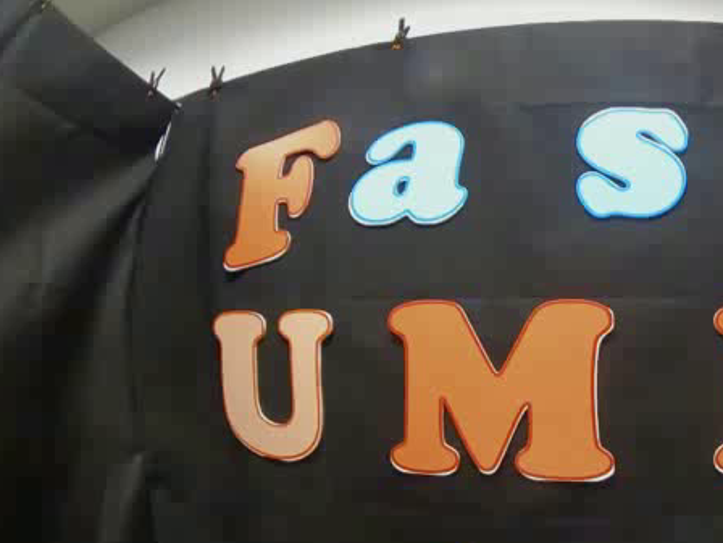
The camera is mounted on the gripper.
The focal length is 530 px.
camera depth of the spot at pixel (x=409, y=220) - 88 cm
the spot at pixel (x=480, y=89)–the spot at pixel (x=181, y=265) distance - 71 cm
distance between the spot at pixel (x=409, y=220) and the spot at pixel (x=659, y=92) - 50 cm
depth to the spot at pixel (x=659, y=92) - 77 cm
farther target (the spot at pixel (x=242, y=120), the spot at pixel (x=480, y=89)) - The spot at pixel (x=242, y=120)
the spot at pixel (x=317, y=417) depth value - 86 cm
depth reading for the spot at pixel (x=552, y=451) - 66 cm
